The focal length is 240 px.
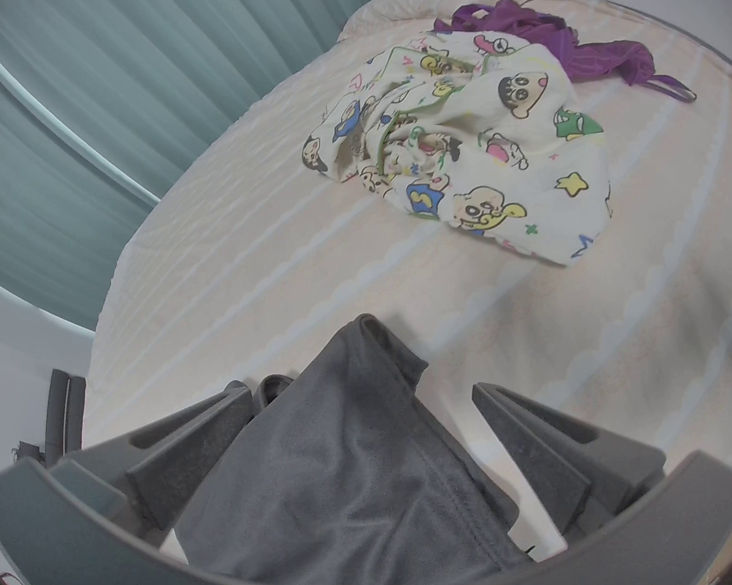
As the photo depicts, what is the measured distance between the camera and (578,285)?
13.3 centimetres

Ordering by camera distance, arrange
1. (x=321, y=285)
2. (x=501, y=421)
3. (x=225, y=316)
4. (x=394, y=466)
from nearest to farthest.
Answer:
(x=501, y=421), (x=394, y=466), (x=321, y=285), (x=225, y=316)

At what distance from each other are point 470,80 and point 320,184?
0.685 ft

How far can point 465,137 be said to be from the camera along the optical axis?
0.18 m

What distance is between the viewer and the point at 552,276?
0.14m

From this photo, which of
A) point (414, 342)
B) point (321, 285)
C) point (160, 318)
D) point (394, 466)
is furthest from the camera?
point (160, 318)

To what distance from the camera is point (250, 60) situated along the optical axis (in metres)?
0.80

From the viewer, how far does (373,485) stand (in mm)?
122

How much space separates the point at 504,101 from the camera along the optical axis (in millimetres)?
140

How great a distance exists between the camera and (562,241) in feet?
0.40

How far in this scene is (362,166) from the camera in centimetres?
24.7

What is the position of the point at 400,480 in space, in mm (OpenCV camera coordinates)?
(21, 109, 121)

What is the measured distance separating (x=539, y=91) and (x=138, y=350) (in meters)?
0.71

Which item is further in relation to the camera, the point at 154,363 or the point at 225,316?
the point at 154,363

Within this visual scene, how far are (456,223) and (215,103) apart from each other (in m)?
1.43

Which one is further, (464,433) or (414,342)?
(414,342)

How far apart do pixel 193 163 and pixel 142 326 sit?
77.7 centimetres

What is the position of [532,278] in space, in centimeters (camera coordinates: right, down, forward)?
(11.5, -0.8, 14.9)

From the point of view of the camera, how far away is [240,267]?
0.30m

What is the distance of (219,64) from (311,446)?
4.892ft

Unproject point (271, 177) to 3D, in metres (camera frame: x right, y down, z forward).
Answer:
(-0.160, -0.194, 0.365)

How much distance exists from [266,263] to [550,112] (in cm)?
32.7

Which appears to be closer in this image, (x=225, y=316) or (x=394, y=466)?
(x=394, y=466)
